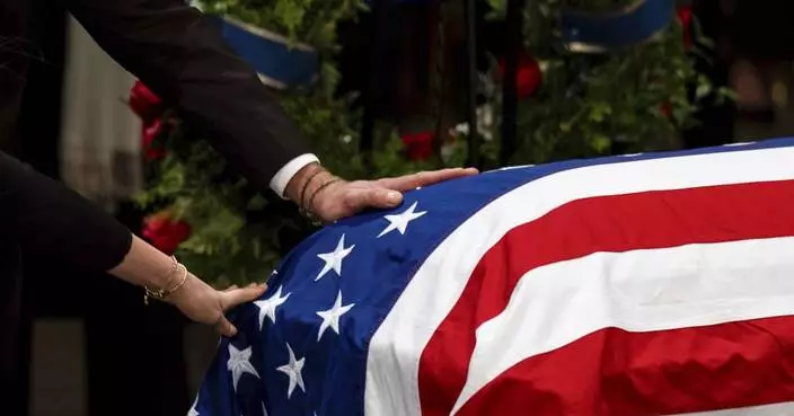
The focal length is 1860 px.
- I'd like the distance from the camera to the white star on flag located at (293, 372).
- Close to 2.28 metres.
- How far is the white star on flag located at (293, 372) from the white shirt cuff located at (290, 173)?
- 0.35 metres or so.
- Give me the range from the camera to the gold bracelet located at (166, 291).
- Approximately 2.39 metres.
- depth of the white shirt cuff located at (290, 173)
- About 2.53 metres from the camera.
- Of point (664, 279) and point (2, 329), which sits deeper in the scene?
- That's point (2, 329).
